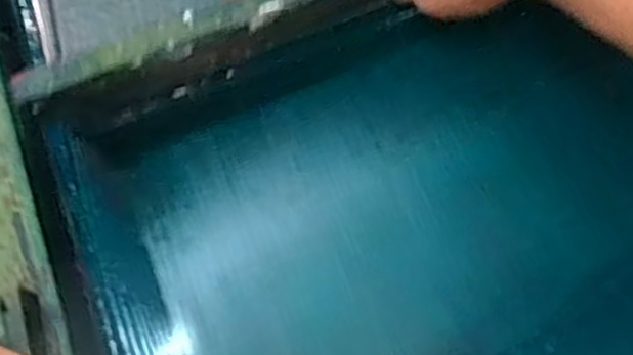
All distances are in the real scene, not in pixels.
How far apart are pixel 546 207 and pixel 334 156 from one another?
0.149 m

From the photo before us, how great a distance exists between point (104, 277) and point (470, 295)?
0.782 feet

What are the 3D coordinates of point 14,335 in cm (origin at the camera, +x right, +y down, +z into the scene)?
(-16.5, 8.5, 43.2)

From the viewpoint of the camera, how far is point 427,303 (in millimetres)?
478

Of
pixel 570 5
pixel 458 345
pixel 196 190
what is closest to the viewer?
pixel 570 5

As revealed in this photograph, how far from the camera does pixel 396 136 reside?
1.676 ft

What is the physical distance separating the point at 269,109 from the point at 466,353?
21.2 cm

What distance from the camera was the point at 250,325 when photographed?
0.486 metres

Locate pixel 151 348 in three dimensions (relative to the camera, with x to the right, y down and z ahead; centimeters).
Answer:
(-10.3, 10.6, 48.7)

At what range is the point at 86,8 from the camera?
0.575 meters

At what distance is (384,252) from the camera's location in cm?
49.1

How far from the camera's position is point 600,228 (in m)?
0.477

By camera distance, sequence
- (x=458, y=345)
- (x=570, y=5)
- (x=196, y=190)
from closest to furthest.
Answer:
(x=570, y=5), (x=458, y=345), (x=196, y=190)

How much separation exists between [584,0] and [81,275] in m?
0.358

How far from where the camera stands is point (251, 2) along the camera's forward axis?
0.442m

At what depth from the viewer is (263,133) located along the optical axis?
20.66 inches

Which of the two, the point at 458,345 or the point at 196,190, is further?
the point at 196,190

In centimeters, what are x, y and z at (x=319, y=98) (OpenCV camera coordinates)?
(0.2, -5.7, 52.6)

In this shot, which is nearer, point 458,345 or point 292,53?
point 458,345

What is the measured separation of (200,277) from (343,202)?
0.106 meters

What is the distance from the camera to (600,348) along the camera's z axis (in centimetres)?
45.7

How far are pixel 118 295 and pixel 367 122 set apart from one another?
7.87 inches

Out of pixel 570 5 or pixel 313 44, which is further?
pixel 313 44
